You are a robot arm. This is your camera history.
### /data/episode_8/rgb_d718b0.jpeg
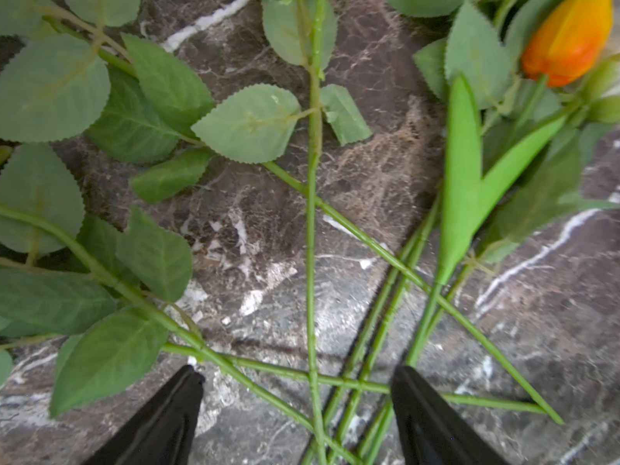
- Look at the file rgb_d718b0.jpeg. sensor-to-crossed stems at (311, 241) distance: 6 inches
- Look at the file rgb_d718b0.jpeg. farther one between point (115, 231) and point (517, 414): Point (517, 414)
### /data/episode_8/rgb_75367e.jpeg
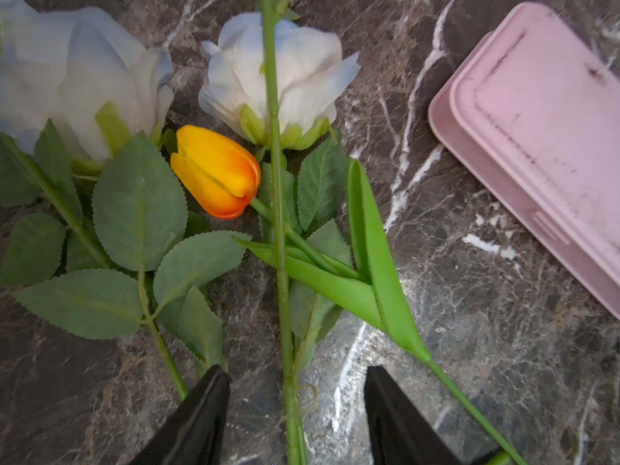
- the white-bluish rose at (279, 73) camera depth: 5 inches
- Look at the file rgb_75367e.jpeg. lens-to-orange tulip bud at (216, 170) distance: 4 inches
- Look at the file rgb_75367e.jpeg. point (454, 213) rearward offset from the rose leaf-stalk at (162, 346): 2 inches
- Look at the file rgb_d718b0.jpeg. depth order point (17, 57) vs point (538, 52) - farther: Point (538, 52)
